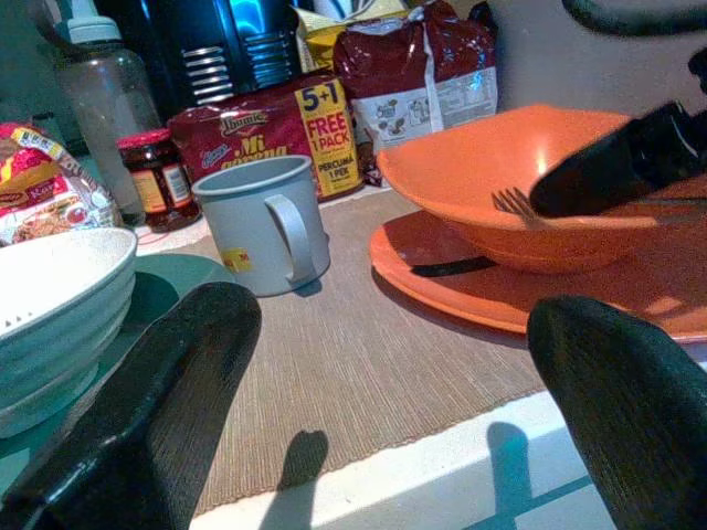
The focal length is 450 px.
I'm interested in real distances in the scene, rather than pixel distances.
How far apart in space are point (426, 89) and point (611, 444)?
44.3cm

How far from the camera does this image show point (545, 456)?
0.565 ft

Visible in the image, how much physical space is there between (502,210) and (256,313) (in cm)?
25.3

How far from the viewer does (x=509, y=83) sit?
48.4 cm

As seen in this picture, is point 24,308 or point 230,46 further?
point 230,46

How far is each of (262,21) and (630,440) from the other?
0.655m

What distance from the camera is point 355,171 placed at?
19.39 inches

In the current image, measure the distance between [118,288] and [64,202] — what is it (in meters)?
0.278

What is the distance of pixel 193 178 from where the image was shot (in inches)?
18.26

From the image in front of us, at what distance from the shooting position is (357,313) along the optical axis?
265 mm

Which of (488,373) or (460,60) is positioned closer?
(488,373)

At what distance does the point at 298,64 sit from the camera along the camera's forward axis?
630 millimetres

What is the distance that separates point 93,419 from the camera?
0.191ft

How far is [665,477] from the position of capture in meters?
0.060

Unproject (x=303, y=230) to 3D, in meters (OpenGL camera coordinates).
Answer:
(-0.031, 0.021, -0.265)

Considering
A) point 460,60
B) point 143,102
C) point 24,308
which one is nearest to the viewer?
point 24,308

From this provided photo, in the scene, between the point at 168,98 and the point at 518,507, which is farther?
the point at 168,98

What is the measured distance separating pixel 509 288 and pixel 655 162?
107 mm

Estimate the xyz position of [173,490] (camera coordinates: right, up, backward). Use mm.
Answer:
(-27, -34, -67)

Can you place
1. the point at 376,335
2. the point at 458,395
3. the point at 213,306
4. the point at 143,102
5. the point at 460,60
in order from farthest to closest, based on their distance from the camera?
the point at 143,102 > the point at 460,60 > the point at 376,335 > the point at 458,395 > the point at 213,306

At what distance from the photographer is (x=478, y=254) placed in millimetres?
284

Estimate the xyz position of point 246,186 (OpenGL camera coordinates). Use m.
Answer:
(-0.066, 0.048, -0.272)

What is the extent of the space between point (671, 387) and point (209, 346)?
70 millimetres
